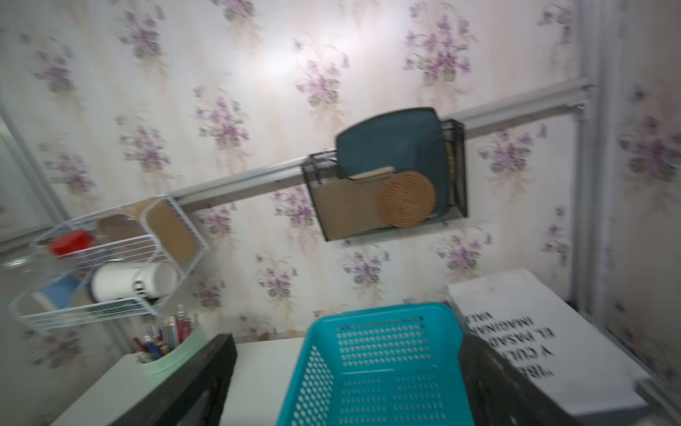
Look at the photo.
depth from camera for pixel (x=142, y=393)
Give it in cm. Format: JSON
Answer:
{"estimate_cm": 54.9}
Estimate depth: pixel (x=542, y=297). Give it in cm. Format: JSON
Answer:
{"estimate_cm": 40.9}
What's the camera depth reading for pixel (x=345, y=373) in cm? Format: JSON
Answer:
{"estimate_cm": 46.3}
Which one is farther, camera-wise: pixel (x=126, y=405) or pixel (x=579, y=118)? Format: JSON
Answer:
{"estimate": "pixel (x=126, y=405)"}
